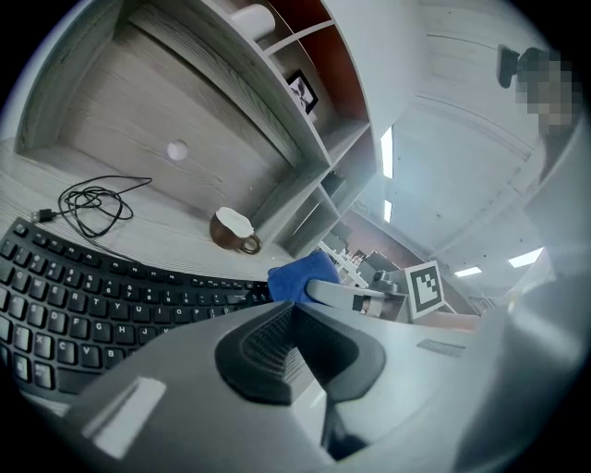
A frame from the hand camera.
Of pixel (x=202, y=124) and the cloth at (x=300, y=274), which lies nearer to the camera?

The cloth at (x=300, y=274).

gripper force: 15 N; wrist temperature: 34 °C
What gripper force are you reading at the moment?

15 N

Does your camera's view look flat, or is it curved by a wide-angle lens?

Curved, with a strong fisheye distortion.

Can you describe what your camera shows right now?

My gripper is in front of a light wood-grain desk that holds a black keyboard, a coiled black cable and a brown and white mug. A blue cloth is near the gripper's tip, with a black-and-white square marker close by. Shelves rise above the desk, and a room with bright ceiling lights stretches off to the right.

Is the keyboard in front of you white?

No, the keyboard is black.

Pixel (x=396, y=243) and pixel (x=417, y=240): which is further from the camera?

Pixel (x=396, y=243).

